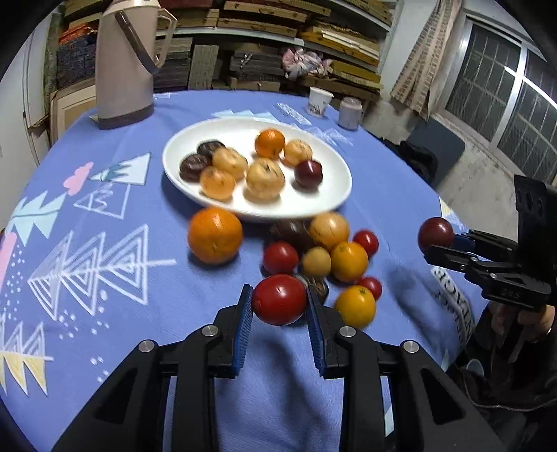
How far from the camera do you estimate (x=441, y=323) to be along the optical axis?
7.28 inches

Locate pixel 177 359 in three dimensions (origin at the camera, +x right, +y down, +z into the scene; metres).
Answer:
(-0.039, 0.046, 0.064)

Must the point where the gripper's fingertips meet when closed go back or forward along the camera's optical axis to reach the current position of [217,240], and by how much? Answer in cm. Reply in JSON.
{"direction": "forward", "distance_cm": 3.2}

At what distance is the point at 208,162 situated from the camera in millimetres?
242

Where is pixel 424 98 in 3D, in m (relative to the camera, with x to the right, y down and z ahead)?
(0.976, -0.931, 0.968)

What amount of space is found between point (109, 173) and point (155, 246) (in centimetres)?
17.8

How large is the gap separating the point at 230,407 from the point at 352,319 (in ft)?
0.370

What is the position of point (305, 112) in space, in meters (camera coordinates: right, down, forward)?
(0.082, -0.389, 0.584)

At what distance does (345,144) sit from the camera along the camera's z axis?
46.5 cm

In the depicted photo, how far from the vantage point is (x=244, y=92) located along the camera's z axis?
2.040ft

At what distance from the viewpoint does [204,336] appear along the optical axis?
7.4 centimetres

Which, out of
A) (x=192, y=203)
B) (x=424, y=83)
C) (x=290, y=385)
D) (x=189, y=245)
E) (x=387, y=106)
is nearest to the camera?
(x=290, y=385)

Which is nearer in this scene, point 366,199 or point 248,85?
point 366,199

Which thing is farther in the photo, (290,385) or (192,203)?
(192,203)

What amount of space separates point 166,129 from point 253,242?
325 millimetres

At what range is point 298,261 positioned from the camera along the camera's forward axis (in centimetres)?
19.6

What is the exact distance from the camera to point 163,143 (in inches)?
12.18

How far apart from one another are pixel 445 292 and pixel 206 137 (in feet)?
1.392

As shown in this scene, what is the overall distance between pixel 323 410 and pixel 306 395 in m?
0.019

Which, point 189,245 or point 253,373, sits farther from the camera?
point 189,245

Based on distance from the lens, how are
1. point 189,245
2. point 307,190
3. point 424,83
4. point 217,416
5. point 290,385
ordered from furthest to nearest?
point 424,83 > point 307,190 > point 189,245 > point 290,385 > point 217,416

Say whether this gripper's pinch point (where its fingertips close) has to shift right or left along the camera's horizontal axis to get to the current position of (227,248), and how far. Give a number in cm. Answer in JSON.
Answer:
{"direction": "left", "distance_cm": 4.1}

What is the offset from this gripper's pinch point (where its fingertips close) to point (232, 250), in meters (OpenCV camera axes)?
(-0.038, -0.024, 0.043)

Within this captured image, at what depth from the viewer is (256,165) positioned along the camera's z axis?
0.226 meters

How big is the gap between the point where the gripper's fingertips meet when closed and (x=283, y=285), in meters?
0.023

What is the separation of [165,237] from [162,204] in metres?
0.051

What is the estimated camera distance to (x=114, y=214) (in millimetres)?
193
